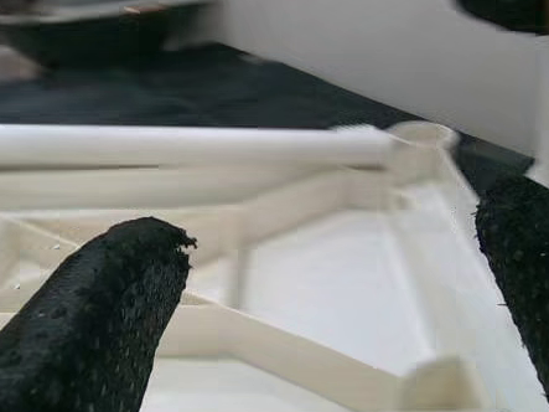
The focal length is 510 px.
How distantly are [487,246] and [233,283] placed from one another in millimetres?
232

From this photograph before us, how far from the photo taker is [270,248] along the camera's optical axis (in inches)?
13.48

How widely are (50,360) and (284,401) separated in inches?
6.83

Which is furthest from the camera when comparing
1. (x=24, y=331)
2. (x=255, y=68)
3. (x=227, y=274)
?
(x=255, y=68)

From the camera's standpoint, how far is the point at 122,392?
0.073 meters

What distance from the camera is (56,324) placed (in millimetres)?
65

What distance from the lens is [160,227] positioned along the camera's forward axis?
94 mm

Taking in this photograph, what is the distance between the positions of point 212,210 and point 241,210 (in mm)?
20

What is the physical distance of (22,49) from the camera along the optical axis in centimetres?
87.1

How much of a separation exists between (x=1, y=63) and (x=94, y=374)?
3.414ft

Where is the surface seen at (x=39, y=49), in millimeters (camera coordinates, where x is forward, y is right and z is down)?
(857, -390, -261)

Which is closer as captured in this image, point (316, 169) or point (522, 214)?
point (522, 214)

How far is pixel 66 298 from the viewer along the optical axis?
0.069 m

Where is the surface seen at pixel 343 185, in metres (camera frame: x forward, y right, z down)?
(0.366, 0.050, -0.015)

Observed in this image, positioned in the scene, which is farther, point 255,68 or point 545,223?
point 255,68

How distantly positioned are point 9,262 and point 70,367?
1.026 feet

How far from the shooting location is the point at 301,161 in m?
0.367

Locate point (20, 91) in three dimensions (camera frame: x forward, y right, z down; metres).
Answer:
(0.794, -0.388, -0.176)

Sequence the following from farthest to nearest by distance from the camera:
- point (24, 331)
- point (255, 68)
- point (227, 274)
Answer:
point (255, 68) > point (227, 274) > point (24, 331)

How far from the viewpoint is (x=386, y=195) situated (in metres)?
0.372

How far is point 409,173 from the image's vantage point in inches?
14.93

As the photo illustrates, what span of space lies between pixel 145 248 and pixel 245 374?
0.549 ft

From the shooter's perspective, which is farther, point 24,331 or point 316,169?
point 316,169
